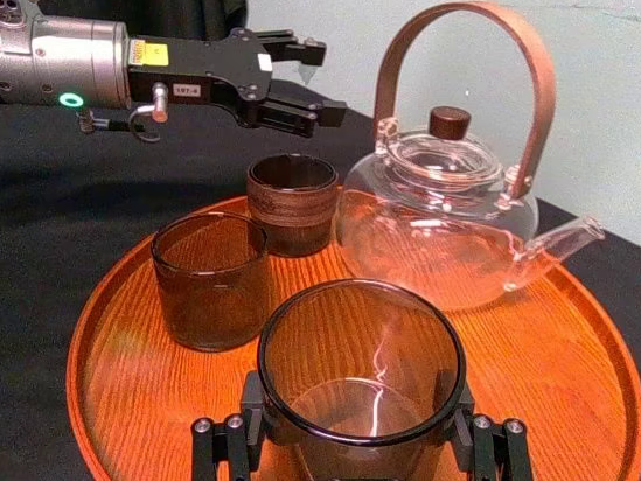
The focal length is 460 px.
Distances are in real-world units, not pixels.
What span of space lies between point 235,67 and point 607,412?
32.7cm

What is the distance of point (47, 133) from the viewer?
1.928ft

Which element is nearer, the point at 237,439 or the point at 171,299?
the point at 237,439

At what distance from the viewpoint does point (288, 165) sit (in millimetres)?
396

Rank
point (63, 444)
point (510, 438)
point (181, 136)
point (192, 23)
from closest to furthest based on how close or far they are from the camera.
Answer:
point (510, 438)
point (63, 444)
point (181, 136)
point (192, 23)

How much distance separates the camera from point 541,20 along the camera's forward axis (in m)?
0.444

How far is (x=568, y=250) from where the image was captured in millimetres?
267

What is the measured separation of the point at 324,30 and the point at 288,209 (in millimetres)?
513

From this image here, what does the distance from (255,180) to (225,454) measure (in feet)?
0.755

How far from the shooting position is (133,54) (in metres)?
0.324

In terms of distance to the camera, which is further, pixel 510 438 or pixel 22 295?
pixel 22 295

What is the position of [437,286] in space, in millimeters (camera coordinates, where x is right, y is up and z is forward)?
(76, -30, 296)

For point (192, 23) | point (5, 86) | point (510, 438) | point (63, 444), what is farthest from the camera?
point (192, 23)

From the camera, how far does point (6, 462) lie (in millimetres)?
218

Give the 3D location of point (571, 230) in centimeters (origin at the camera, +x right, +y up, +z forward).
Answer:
(14.7, 0.6, 26.3)

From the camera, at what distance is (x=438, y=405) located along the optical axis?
16.9cm

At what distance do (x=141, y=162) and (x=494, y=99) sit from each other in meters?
0.402

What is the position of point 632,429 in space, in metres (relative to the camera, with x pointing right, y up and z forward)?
(0.161, -0.097, 0.227)

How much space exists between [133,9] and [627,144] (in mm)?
874

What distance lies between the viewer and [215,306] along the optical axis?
25.9 centimetres

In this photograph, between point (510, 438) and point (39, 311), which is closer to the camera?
point (510, 438)

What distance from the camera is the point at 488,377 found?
26.7 centimetres

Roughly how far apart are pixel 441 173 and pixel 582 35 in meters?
0.254
